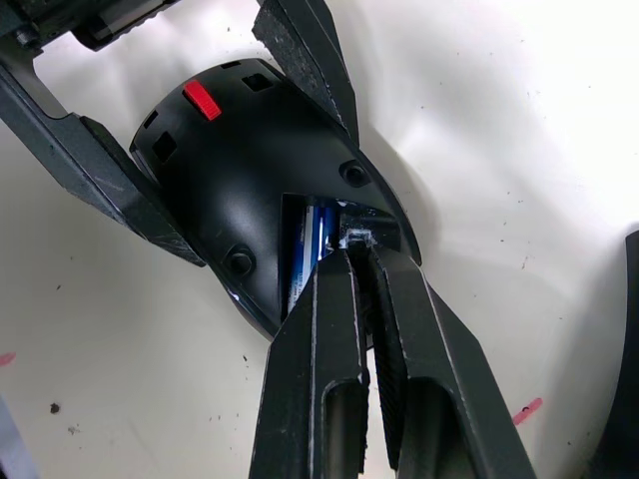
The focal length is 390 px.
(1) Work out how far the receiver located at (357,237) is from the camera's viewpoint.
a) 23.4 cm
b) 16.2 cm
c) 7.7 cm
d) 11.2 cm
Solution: d
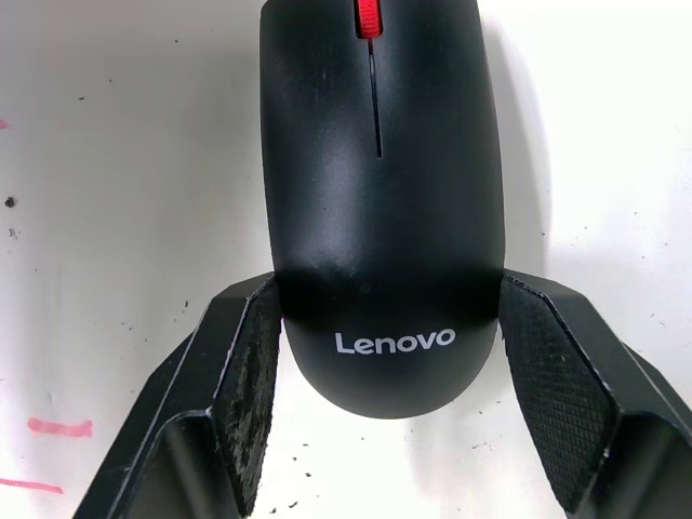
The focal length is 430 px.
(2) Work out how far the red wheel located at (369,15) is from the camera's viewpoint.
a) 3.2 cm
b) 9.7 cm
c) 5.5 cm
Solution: b
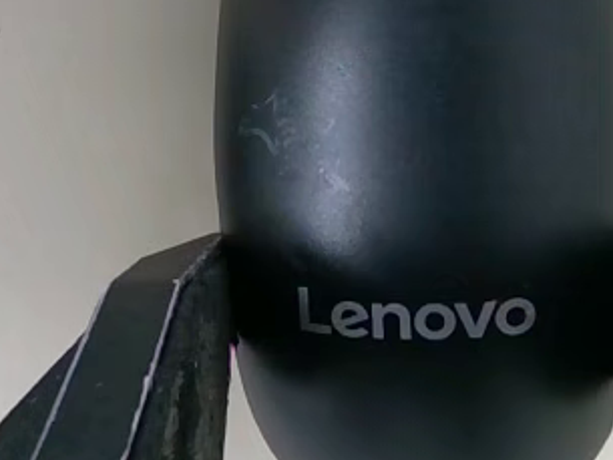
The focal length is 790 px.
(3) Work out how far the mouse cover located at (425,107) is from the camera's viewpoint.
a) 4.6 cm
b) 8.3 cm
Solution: b
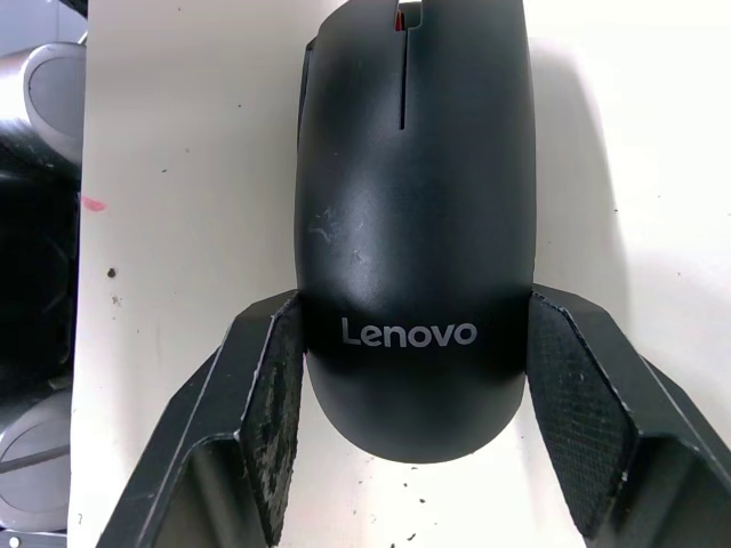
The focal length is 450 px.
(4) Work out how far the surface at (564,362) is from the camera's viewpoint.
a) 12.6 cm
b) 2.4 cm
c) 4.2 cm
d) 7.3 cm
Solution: d
